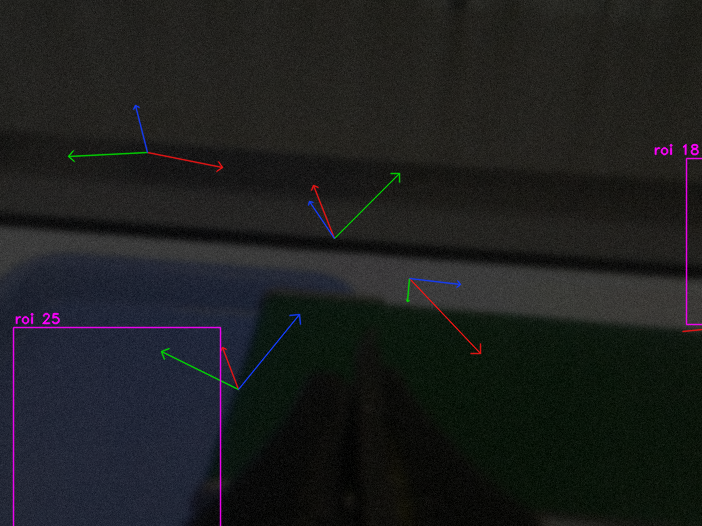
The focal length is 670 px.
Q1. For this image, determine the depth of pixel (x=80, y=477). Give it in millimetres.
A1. 387 mm

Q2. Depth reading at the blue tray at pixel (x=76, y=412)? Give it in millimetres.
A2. 429 mm

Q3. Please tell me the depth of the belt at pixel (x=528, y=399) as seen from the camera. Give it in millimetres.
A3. 366 mm

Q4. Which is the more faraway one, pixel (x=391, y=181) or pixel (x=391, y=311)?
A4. pixel (x=391, y=181)

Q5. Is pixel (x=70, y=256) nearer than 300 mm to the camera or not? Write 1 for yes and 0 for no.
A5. 0

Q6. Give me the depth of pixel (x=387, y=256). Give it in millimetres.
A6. 613 mm

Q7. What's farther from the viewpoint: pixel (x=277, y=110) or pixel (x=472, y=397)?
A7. pixel (x=277, y=110)

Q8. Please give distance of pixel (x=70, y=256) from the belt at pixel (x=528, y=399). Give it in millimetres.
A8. 361 mm

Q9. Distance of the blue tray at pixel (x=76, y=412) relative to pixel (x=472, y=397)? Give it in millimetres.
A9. 249 mm

